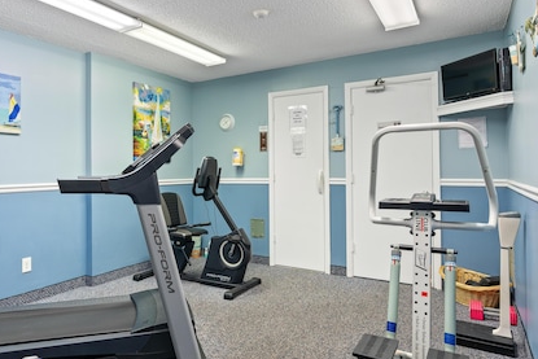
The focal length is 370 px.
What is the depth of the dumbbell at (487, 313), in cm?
286.7
